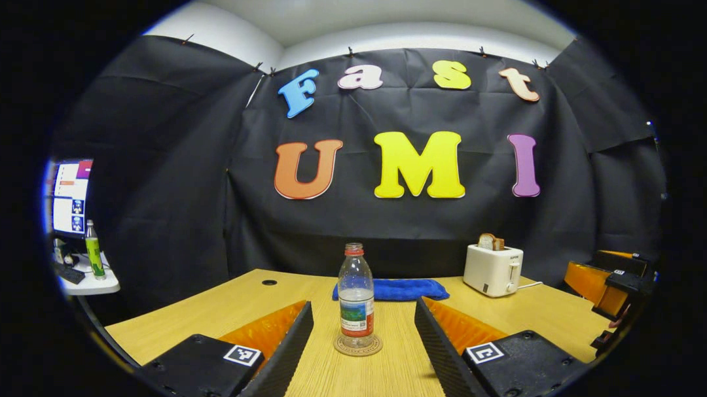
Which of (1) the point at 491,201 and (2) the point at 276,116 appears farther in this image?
(2) the point at 276,116

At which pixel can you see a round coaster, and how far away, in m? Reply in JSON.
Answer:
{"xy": [357, 345], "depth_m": 0.264}

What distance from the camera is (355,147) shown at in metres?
0.79

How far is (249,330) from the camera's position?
8.2 cm

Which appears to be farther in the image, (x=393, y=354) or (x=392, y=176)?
(x=392, y=176)

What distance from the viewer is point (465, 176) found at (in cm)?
67.1

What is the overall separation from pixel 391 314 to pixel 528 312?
1.138 ft

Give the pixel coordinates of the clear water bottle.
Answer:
(355, 292)

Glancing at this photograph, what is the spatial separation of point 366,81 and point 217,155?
2.634ft

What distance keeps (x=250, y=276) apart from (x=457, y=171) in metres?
0.85

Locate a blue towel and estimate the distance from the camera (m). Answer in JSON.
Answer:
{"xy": [391, 290], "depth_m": 0.509}

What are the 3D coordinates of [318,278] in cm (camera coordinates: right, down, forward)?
(-12.5, 31.3, 66.8)

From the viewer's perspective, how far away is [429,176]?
696 mm

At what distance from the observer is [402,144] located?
732 millimetres

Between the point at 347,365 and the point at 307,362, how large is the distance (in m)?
0.06

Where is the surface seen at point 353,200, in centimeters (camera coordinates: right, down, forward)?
(0.1, 0.8, 73.2)

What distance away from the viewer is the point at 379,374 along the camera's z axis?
19.2cm

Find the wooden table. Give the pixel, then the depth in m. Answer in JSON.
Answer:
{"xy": [224, 312], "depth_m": 0.343}

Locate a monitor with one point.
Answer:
[70,197]

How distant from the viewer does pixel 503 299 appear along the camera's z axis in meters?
0.39

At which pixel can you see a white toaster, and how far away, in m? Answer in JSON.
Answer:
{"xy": [493, 269], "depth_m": 0.423}

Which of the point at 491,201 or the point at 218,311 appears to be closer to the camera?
the point at 218,311

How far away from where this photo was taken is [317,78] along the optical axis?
0.96m
